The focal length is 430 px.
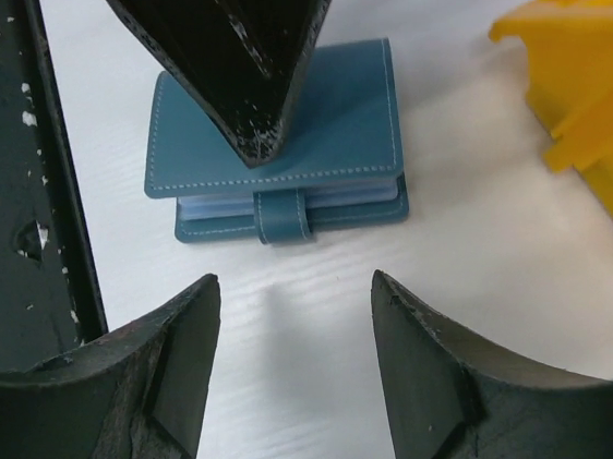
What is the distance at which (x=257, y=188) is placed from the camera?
0.165 metres

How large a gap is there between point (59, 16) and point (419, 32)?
0.637 feet

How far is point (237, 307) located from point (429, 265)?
0.280ft

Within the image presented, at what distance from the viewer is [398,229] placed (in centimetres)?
18.5

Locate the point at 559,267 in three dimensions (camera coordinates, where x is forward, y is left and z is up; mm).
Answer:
(172, -103, -16)

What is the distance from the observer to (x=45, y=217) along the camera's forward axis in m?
0.210

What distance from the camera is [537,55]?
6.12 inches

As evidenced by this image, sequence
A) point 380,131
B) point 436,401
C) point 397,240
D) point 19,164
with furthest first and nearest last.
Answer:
point 19,164 → point 397,240 → point 380,131 → point 436,401

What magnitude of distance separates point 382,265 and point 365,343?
3.4cm

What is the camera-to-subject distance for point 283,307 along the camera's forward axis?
0.612 ft

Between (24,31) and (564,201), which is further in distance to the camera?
(24,31)

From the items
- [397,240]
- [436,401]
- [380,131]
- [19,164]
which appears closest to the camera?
[436,401]

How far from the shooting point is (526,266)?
0.174 metres

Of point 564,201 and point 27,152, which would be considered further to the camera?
point 27,152

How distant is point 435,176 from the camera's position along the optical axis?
18.6 cm

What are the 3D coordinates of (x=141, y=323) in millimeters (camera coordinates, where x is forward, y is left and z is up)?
(99, 38, -22)

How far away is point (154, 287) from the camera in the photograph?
197 millimetres

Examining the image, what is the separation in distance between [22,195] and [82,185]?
0.032 m

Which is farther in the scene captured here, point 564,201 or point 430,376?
point 564,201

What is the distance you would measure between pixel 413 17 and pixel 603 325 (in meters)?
0.157

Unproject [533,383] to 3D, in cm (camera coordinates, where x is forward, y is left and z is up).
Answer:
(6.3, -3.4, -2.3)

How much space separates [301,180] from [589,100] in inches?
3.84

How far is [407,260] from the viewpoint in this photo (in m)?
0.182
